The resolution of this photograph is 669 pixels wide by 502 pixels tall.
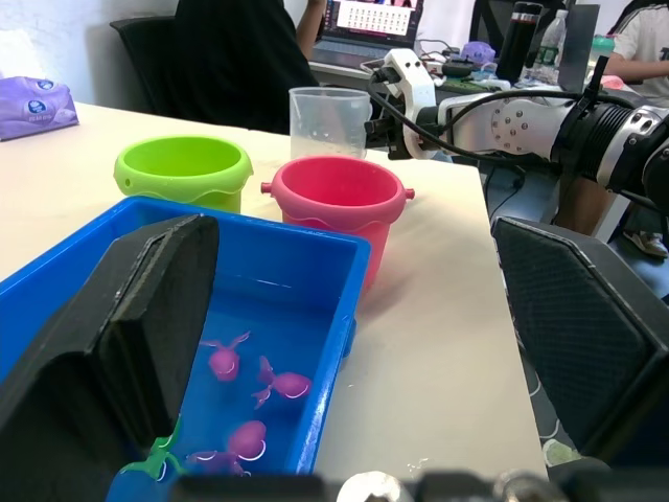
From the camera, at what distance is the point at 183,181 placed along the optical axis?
1.074 feet

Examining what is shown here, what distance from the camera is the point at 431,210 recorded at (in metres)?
0.53

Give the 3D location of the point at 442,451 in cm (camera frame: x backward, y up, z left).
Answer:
(-24.8, -12.2, -6.6)

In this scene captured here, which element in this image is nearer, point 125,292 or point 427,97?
point 125,292

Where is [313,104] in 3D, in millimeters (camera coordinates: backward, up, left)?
(-448, 160, 22)

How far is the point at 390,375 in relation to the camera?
0.961ft

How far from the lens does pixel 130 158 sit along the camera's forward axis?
36.2 cm

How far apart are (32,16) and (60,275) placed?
74.0 centimetres

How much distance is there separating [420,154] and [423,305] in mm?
172

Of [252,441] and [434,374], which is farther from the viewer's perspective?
[434,374]

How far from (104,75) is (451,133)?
2.611 feet

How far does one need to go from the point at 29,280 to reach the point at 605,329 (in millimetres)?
274

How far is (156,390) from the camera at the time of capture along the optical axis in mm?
64

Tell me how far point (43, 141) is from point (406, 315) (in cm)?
61.0

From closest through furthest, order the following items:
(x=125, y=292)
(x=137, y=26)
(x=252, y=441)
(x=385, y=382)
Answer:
1. (x=125, y=292)
2. (x=252, y=441)
3. (x=385, y=382)
4. (x=137, y=26)

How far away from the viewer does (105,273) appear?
0.06 metres

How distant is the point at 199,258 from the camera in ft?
0.27

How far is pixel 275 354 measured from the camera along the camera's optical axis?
0.29 metres

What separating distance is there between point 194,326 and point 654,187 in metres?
0.35

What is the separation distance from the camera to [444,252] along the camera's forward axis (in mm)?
443

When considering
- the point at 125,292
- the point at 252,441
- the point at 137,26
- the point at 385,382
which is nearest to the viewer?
the point at 125,292

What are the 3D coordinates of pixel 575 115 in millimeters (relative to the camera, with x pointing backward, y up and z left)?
(-334, 111, -200)
